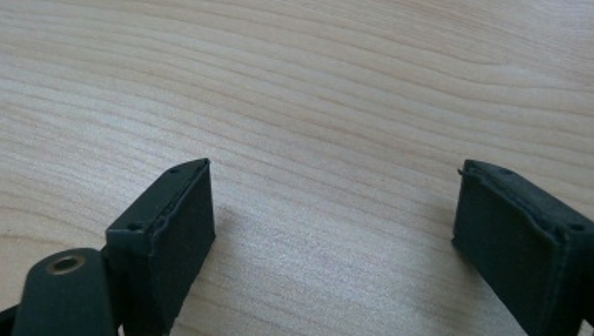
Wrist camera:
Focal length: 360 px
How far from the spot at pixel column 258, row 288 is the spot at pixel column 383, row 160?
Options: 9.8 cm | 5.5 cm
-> 5.5 cm
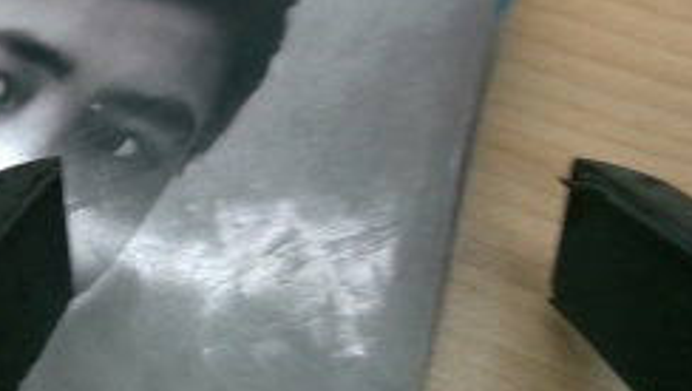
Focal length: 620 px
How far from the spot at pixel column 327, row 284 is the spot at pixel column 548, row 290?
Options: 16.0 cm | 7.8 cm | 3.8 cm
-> 3.8 cm
